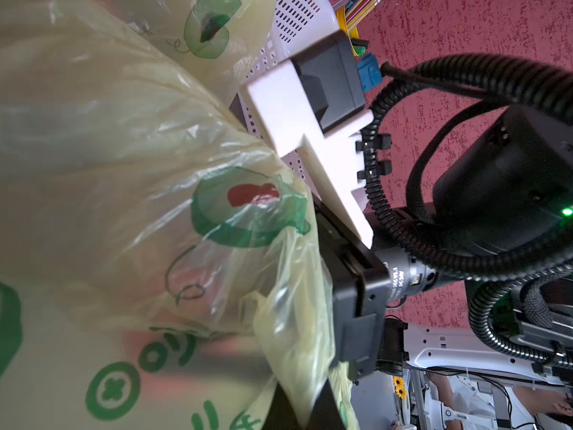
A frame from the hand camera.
wrist-cam end effector alignment to the bag seen at 82,129: 5.7 centimetres left / 7.8 centimetres up
the bag seen at 82,129 camera depth: 6.3 centimetres
